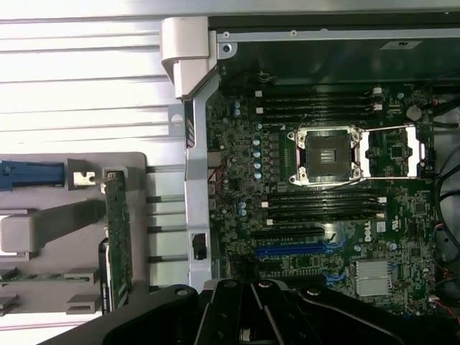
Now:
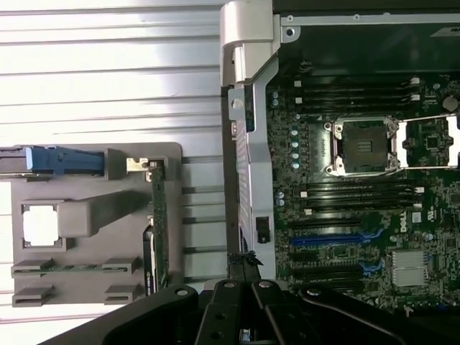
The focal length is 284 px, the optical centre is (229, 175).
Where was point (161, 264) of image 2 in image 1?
[119, 275]
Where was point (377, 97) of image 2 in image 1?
[341, 106]
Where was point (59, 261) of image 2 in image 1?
[22, 271]
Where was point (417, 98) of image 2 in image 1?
[380, 107]
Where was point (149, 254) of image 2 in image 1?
[104, 266]
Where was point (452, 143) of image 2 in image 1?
[411, 154]
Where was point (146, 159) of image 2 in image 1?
[93, 173]
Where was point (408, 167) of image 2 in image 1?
[371, 176]
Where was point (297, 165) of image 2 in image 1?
[260, 175]
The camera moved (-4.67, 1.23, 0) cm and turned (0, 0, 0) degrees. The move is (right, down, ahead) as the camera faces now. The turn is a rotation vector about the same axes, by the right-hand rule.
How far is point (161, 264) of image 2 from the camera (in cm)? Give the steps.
In image 1: (119, 275)
Lens distortion: small
Without the rotation = (119, 275) rotated by (0, 0, 0) degrees = (119, 275)
Disparity in x = 119 - 161 = -42 px
Pixels from centre = 119 - 229 = -110 px
Depth = (focal length * move right - pixels from centre * move ahead) / disparity = (284 * (-4.67) - (-110) * 0) / (-42) = (-1326.28 - 0) / (-42) = -1326.28 / (-42) = 31.6 cm
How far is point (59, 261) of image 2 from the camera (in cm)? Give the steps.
In image 1: (22, 271)
Lens distortion: small
Without the rotation = (22, 271) rotated by (0, 0, 0) degrees = (22, 271)
Disparity in x = 22 - 59 = -37 px
Pixels from centre = 22 - 229 = -207 px
Depth = (focal length * move right - pixels from centre * move ahead) / disparity = (284 * (-4.67) - (-207) * 0) / (-37) = (-1326.28 - 0) / (-37) = -1326.28 / (-37) = 35.8 cm
